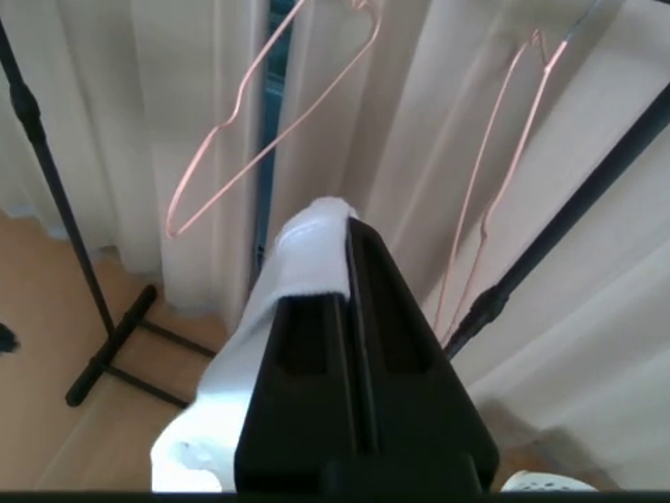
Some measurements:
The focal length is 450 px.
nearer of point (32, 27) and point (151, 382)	point (32, 27)
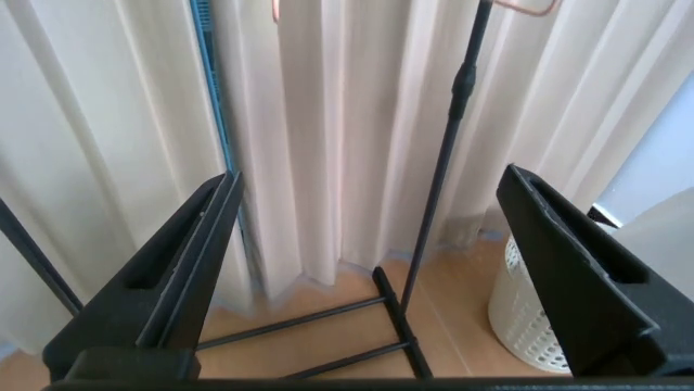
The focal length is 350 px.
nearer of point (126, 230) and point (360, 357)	point (126, 230)
